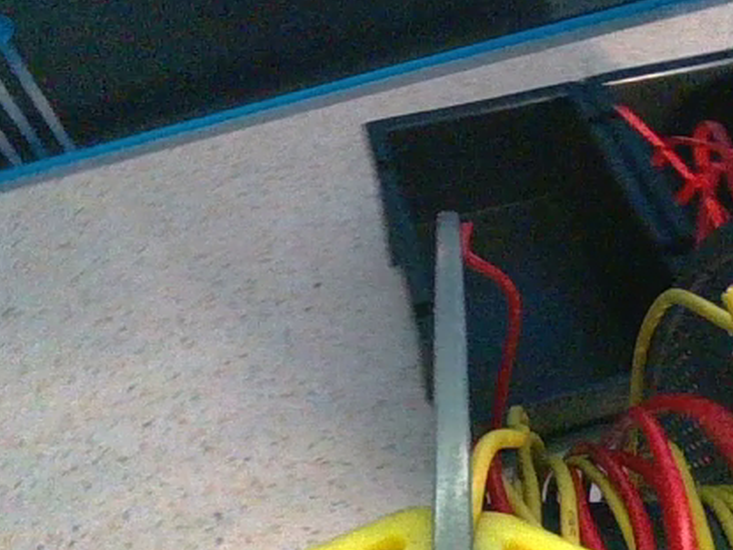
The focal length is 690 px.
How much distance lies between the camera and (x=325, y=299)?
397 mm

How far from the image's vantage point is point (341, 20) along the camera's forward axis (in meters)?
0.501

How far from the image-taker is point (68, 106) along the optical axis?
1.637ft

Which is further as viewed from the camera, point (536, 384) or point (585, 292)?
point (585, 292)

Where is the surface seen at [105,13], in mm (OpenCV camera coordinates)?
(-164, -165, 459)

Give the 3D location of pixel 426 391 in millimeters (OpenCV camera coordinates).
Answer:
(31, 59, 347)

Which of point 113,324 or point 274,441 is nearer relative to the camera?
point 274,441

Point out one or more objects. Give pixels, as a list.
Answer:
- grey strip (447, 356)

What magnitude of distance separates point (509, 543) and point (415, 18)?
1.603 feet

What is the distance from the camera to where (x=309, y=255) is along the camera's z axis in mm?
419

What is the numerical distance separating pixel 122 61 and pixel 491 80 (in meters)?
0.253

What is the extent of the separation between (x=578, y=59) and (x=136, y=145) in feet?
1.066

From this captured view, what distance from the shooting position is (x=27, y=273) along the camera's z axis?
0.442 m

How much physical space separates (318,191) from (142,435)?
182mm

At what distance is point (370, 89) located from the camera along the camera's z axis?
52.2 centimetres

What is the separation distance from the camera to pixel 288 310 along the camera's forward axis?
1.300ft

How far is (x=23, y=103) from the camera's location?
48.9cm

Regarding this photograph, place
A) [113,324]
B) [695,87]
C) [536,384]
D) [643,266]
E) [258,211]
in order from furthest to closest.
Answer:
[258,211] → [113,324] → [695,87] → [536,384] → [643,266]
